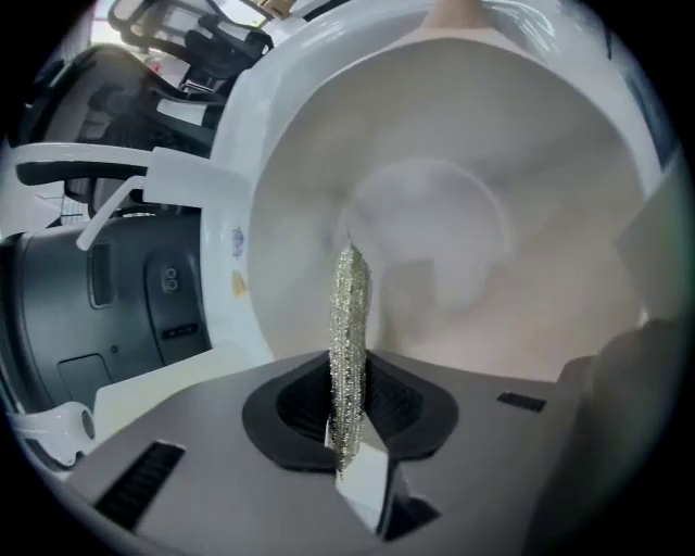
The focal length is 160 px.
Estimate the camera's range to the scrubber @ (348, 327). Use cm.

8.8cm

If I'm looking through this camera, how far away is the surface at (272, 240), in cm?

17.8cm

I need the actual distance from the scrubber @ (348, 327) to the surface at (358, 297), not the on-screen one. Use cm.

1.8cm

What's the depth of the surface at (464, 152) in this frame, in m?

0.104m

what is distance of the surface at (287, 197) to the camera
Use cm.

16.9cm

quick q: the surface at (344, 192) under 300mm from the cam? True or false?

true

